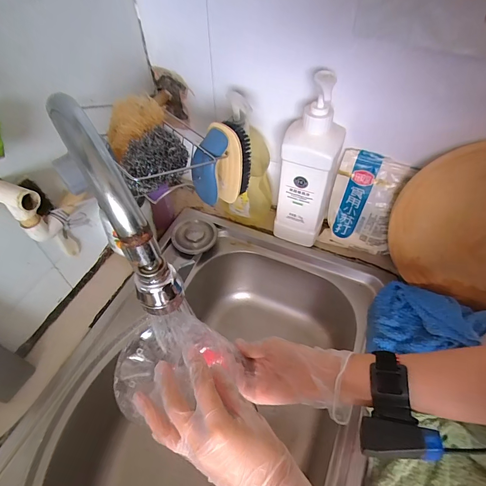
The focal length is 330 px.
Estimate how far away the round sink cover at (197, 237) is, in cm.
61.3
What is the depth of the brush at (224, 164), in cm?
42.7
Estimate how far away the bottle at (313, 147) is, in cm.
50.9
